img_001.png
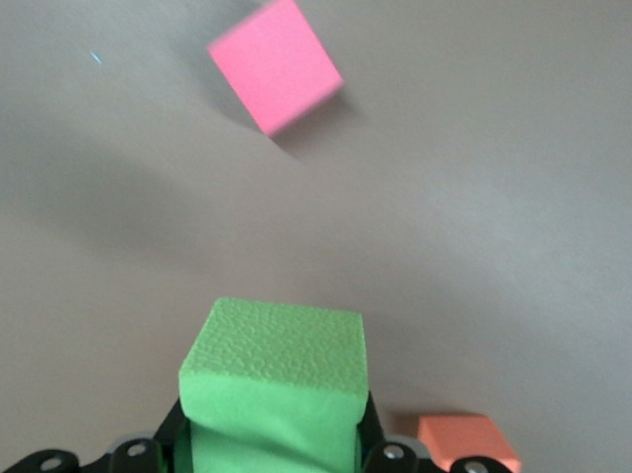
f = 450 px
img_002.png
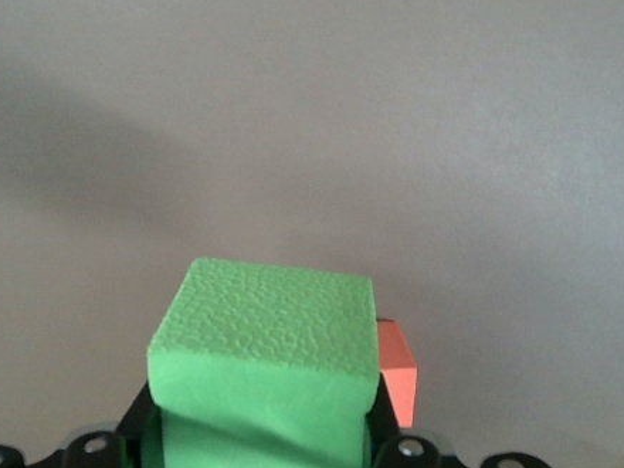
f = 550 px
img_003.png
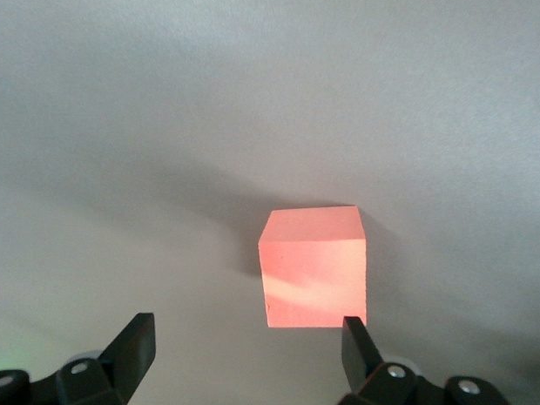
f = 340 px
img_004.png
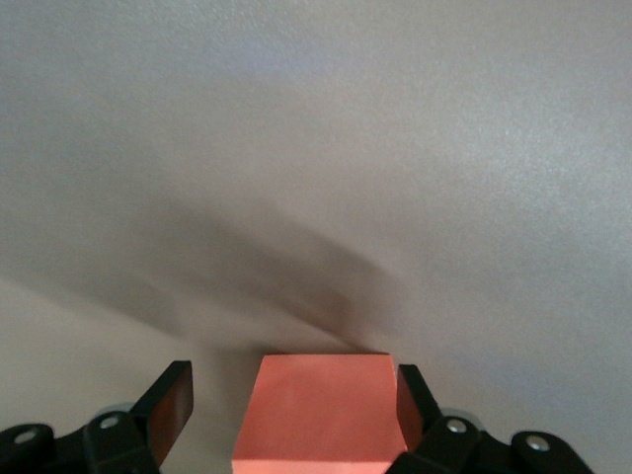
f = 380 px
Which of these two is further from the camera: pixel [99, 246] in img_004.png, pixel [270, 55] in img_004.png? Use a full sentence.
Between pixel [99, 246] in img_004.png and pixel [270, 55] in img_004.png, the object deeper in the scene is pixel [99, 246] in img_004.png.
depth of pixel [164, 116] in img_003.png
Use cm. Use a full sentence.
Pixel [164, 116] in img_003.png sits 24.2 cm from the camera.
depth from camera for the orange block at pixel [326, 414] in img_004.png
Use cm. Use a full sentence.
From where the picture was taken, the orange block at pixel [326, 414] in img_004.png is about 14.9 cm away.
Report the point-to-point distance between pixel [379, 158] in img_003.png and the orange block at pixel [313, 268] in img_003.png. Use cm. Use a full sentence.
The direct distance between pixel [379, 158] in img_003.png and the orange block at pixel [313, 268] in img_003.png works out to 8.9 cm.
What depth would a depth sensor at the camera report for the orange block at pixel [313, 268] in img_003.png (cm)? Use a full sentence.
From the look of it, the orange block at pixel [313, 268] in img_003.png is 19.5 cm from the camera.
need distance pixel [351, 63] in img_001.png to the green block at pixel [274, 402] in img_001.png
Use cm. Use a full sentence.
Going straight from pixel [351, 63] in img_001.png to the green block at pixel [274, 402] in img_001.png covers 26.9 cm.
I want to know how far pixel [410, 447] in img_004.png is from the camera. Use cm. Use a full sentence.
From where the picture was taken, pixel [410, 447] in img_004.png is about 12.6 cm away.
